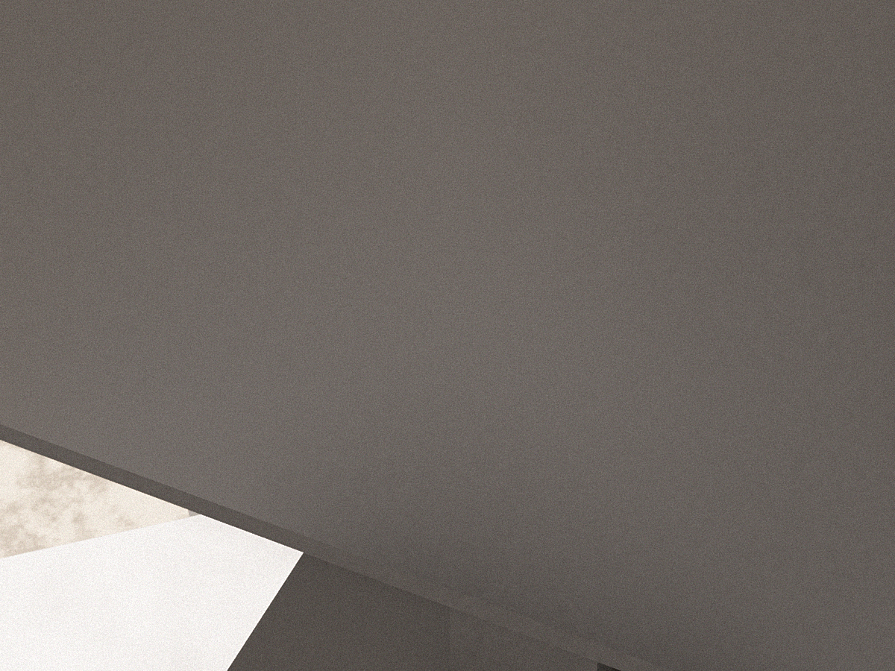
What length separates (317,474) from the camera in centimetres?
42.1

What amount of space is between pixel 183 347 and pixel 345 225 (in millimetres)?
92

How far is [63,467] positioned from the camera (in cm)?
174.3

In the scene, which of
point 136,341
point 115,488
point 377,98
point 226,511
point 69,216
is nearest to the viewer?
point 377,98

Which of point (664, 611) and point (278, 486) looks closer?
point (664, 611)

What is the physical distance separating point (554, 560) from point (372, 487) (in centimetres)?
6.2

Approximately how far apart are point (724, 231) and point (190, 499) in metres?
0.246

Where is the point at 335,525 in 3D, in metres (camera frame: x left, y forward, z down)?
(0.038, 0.436, 0.064)

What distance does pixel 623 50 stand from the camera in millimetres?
272

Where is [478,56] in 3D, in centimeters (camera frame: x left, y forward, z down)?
(-0.7, 28.9, -6.2)

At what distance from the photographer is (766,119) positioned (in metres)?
0.269

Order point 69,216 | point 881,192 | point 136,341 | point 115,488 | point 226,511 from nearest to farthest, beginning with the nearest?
point 881,192 → point 69,216 → point 136,341 → point 226,511 → point 115,488

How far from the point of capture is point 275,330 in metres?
0.382

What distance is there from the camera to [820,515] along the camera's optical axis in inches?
13.28

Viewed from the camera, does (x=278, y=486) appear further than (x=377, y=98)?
Yes

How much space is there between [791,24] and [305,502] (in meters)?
0.244

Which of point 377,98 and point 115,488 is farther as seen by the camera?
point 115,488

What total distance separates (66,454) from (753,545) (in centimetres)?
25.8

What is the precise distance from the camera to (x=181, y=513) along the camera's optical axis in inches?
66.39

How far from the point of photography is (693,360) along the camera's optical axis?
1.052 feet

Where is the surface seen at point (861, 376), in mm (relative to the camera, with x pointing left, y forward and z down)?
(-96, 302, 10)

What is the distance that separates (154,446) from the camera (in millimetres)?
451

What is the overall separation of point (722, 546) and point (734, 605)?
0.025 meters
